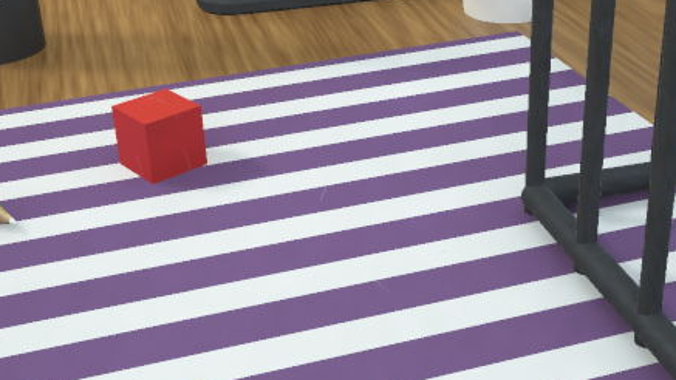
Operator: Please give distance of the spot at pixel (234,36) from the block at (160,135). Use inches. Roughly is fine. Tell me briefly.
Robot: 8 inches
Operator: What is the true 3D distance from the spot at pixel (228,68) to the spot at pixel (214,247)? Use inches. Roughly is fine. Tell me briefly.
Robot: Looks like 8 inches.
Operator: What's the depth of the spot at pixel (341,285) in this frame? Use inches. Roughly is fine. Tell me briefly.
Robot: About 16 inches.
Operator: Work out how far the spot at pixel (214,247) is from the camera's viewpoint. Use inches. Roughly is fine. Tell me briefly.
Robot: Approximately 17 inches.
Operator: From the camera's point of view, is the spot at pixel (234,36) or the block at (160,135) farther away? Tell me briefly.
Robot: The more distant is the spot at pixel (234,36).
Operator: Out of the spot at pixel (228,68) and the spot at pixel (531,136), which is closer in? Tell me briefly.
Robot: That's the spot at pixel (531,136).
